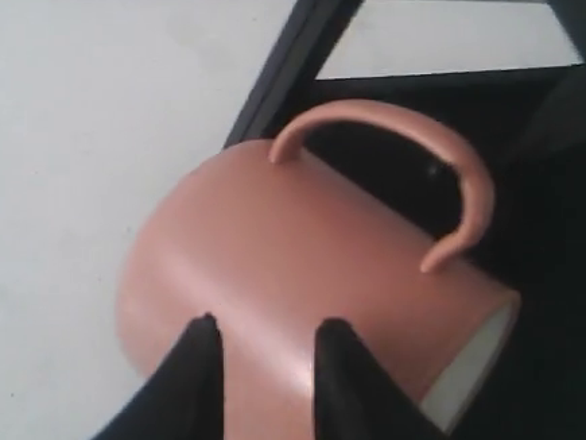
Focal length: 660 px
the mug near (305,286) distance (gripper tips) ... 4.0 centimeters
